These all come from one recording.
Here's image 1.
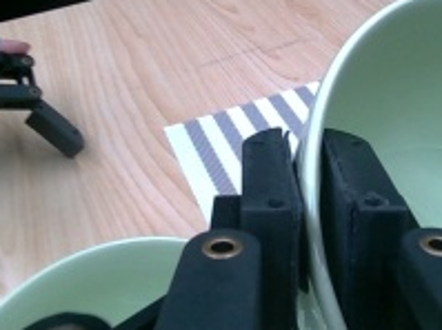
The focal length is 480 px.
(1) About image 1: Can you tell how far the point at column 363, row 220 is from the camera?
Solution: 70 mm.
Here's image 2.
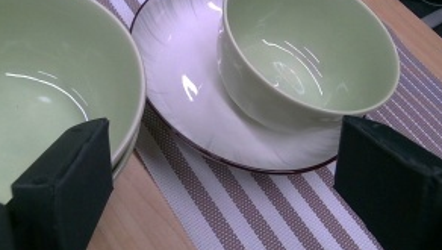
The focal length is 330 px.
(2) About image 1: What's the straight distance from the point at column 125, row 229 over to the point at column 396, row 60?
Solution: 209 mm.
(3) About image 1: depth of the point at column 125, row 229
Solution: 300 mm.
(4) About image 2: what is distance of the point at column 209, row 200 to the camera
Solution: 213 mm.
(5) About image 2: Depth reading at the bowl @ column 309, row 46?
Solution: 268 mm.
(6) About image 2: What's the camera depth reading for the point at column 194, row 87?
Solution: 245 mm.
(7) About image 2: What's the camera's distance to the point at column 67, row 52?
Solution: 171 mm.
